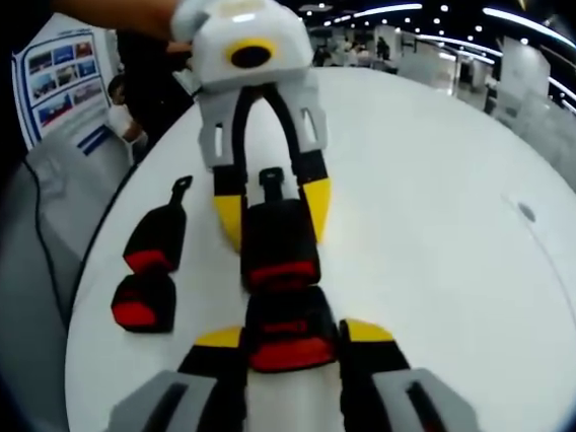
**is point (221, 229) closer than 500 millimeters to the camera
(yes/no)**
yes

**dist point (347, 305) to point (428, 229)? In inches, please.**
4.3 inches

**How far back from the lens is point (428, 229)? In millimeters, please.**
168 millimeters

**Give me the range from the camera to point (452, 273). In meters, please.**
0.133 meters

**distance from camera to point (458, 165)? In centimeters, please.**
24.4 centimeters

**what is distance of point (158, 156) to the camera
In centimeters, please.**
36.5 centimeters

